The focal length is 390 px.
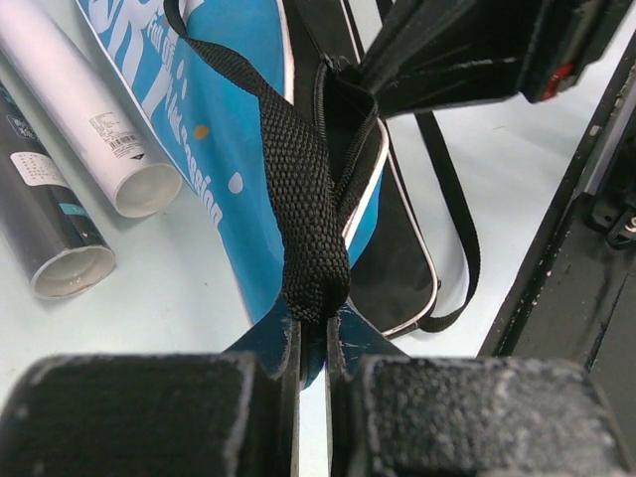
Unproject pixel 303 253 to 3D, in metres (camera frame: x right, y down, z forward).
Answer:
(-0.004, 0.003, 0.097)

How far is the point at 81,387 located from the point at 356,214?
0.314 ft

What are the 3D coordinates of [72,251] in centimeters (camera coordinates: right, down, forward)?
(-20.0, 0.8, 30.9)

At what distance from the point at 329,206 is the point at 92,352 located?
1.070ft

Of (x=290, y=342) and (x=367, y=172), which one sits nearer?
(x=290, y=342)

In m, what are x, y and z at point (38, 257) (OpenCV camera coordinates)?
(-0.222, 0.013, 0.301)

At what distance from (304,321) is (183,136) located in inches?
5.81

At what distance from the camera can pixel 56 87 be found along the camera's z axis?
0.368 m

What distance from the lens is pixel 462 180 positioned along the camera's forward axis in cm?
39.2

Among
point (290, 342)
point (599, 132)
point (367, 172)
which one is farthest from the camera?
point (599, 132)

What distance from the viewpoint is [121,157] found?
1.086ft

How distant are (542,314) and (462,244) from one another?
0.295ft

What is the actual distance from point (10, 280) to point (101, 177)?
137 mm

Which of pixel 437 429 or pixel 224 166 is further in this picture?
pixel 224 166

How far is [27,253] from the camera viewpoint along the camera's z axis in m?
0.306

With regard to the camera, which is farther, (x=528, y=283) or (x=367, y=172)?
(x=528, y=283)

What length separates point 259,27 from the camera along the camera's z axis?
0.166m

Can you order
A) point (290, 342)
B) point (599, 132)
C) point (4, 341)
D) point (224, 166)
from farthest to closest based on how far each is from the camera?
point (599, 132) > point (4, 341) > point (224, 166) > point (290, 342)

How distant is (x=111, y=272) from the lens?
1.182ft

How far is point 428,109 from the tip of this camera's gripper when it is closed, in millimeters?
103

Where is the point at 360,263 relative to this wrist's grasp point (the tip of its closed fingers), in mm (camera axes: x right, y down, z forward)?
(35, 2, 187)

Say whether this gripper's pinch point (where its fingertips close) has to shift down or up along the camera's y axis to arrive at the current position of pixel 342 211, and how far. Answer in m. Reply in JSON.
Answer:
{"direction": "up", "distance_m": 0.027}

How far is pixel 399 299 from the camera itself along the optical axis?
0.316 m

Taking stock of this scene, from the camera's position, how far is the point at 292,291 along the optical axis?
0.103 meters

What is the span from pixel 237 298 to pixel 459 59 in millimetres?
263

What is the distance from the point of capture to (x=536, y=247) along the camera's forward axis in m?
0.366

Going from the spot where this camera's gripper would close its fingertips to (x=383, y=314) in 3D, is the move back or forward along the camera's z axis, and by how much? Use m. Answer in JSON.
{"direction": "forward", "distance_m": 0.165}
